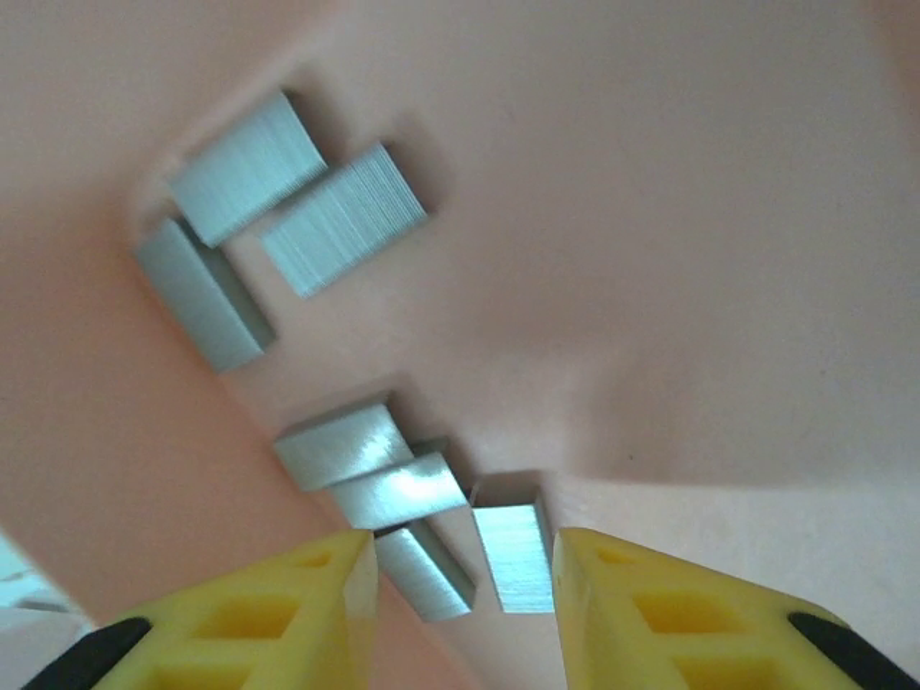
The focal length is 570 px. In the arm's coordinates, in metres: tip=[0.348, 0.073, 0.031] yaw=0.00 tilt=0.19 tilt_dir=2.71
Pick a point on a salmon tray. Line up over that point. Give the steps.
Salmon tray: pixel (690, 216)
Going straight down, the gripper lands at: (478, 489)
Gap right in the picture: about 0.032 m
Gap up in the picture: about 0.053 m
Picture right, in the arm's axes = (cos(yaw), sin(yaw)) = (cos(0.00), sin(0.00)) = (1.000, 0.000)
Picture up, in the arm's axes = (-sin(yaw), cos(yaw)) = (0.000, 1.000)
Move = gap right * picture right + gap up * picture up = 0.032 * (1.000, 0.000) + 0.053 * (0.000, 1.000) = (0.032, 0.053) m
Goal = tip + move = (0.348, 0.073) + (0.032, 0.053) = (0.380, 0.126) m
Length of the move = sqrt(0.032^2 + 0.053^2) = 0.062 m
Lined up to begin with (within 0.02 m)? 0.062 >= 0.02, so no
